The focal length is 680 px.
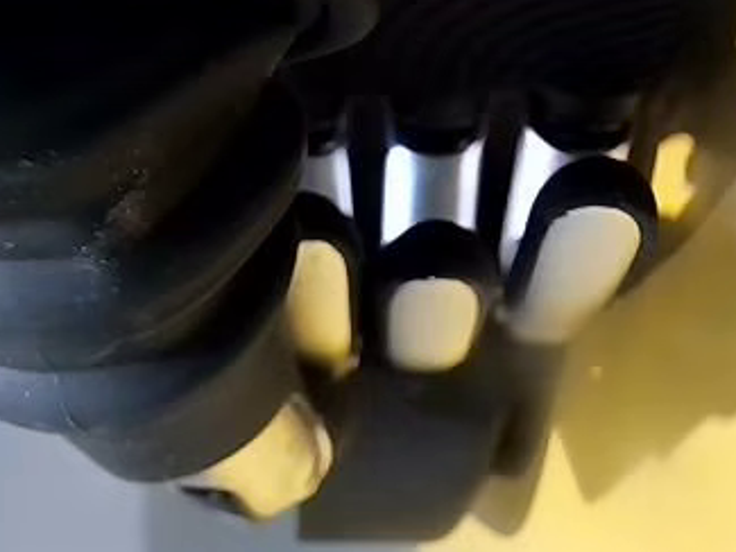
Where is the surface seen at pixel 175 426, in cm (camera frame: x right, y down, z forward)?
(-1.9, 1.5, 6.6)

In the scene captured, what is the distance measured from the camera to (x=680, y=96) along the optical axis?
0.445 ft

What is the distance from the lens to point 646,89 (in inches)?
3.83

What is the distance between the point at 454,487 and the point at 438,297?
5.3 centimetres

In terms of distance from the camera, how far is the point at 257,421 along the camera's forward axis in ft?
0.260

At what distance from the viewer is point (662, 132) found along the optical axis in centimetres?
13.9

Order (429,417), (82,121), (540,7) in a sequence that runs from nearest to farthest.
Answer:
(82,121) < (540,7) < (429,417)

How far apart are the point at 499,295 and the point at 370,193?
0.027 metres

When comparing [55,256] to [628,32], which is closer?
[55,256]

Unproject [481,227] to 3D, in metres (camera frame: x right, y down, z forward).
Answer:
(0.017, -0.007, 0.108)

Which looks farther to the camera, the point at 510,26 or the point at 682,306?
the point at 682,306

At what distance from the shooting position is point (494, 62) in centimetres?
8.9

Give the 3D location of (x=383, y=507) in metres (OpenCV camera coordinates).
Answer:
(0.004, 0.049, 0.139)

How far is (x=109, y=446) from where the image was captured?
6.6 cm

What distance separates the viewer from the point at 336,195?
4.07 inches

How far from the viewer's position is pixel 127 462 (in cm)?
7.0

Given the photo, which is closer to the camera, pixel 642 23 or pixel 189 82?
pixel 189 82

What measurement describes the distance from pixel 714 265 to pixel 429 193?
0.189 feet

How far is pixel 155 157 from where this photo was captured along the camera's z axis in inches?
2.00

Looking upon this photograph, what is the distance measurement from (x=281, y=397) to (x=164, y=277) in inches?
1.28

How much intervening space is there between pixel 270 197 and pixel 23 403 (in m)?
0.030

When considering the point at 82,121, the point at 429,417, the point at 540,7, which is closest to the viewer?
the point at 82,121

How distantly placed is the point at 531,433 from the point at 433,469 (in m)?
0.034
